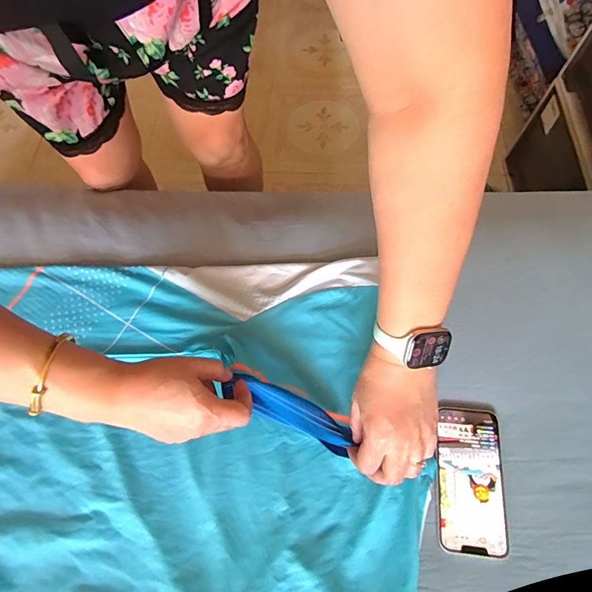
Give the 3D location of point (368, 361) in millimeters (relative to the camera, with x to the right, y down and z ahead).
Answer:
(72, 65, 366)

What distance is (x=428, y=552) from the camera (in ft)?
1.279

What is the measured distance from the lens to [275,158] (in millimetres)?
1255

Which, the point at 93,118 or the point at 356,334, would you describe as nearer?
the point at 356,334

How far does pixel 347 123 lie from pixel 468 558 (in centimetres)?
117.2

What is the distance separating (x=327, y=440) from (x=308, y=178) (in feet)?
3.037

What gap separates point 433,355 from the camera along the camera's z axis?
334 mm

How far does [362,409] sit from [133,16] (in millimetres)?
489

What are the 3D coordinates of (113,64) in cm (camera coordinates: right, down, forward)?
(-23.0, -29.2, 46.6)

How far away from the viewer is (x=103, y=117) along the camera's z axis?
0.552 metres

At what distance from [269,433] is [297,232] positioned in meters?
0.280

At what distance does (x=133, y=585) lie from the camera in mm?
377

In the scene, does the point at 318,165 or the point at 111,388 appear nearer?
the point at 111,388

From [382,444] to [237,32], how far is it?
538mm

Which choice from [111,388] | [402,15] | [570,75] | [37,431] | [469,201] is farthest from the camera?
[570,75]

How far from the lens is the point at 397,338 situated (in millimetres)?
332

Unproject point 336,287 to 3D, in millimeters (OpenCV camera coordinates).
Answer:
(53, -11, 489)

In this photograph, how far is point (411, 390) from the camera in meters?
0.347

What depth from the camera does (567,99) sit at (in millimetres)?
868

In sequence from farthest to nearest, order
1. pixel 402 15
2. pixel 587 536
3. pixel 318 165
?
pixel 318 165 > pixel 587 536 > pixel 402 15

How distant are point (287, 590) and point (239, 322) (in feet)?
0.956

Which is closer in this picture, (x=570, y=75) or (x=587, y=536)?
(x=587, y=536)

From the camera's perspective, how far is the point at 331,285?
491mm
